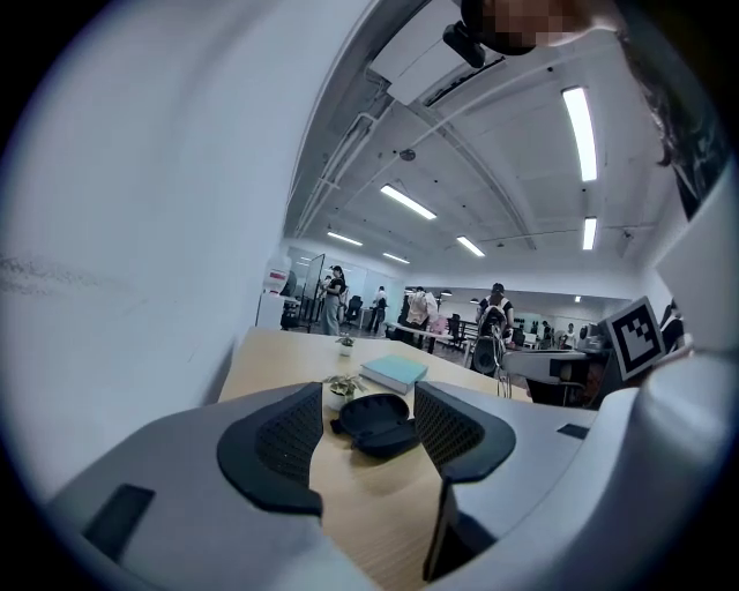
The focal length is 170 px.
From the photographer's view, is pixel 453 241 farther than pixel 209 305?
Yes

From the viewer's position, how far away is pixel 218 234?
320 millimetres

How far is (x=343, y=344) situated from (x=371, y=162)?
138.39 inches

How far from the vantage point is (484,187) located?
9.011 ft

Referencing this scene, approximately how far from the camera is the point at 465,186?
2911mm

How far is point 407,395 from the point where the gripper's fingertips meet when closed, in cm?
43.2

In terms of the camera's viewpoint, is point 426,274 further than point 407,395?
Yes

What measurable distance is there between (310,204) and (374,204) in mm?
1763

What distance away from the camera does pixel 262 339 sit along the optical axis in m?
0.65

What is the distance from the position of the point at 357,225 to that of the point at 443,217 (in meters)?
2.67

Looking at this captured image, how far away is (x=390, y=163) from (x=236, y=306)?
258.2 cm

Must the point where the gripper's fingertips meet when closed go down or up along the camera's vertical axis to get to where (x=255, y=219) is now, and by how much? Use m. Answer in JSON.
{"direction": "up", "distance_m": 0.405}

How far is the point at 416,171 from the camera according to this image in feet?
9.50

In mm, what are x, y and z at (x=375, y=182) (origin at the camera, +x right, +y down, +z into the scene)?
(121, -2510, 3461)

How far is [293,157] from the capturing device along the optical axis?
46.14 inches

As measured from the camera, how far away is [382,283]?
5.52 meters

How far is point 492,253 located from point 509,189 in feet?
9.48

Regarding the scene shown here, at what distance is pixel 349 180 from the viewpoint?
3.49m

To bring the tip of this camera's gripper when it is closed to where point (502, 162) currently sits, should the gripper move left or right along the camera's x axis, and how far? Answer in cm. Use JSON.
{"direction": "right", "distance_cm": 207.2}

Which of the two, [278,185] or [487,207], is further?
[487,207]

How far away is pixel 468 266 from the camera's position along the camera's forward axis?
203.37 inches

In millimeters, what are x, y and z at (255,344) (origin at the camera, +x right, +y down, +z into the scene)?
(-432, 184, 575)

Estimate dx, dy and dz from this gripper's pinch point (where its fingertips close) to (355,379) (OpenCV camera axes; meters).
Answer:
(-0.042, 0.131, 0.252)

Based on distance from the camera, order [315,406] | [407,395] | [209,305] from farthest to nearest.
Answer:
1. [407,395]
2. [209,305]
3. [315,406]

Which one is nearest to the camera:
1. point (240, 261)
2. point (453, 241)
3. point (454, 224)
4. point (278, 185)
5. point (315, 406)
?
point (315, 406)

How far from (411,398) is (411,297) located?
7.259 feet

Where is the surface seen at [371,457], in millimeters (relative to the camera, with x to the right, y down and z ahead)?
(1, 254, 215)
